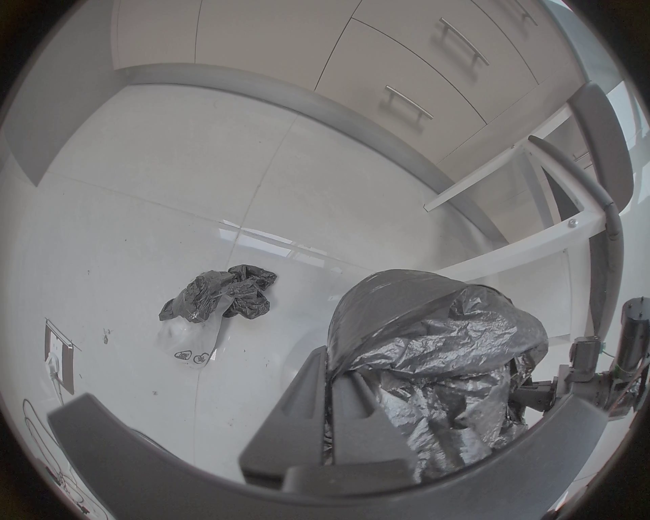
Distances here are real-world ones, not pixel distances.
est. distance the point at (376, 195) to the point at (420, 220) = 0.19 m
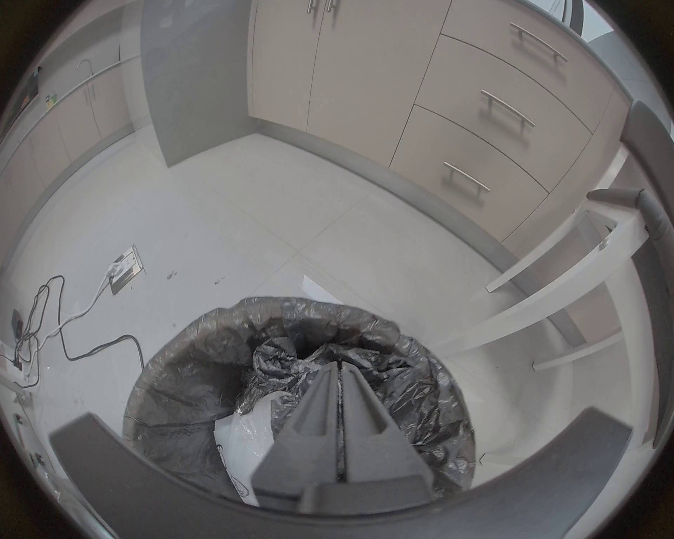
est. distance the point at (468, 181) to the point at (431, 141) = 0.16 m
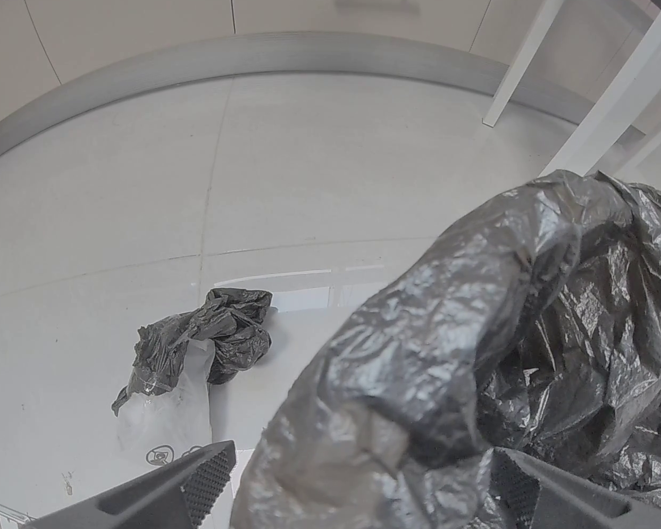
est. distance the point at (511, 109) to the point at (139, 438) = 0.92 m
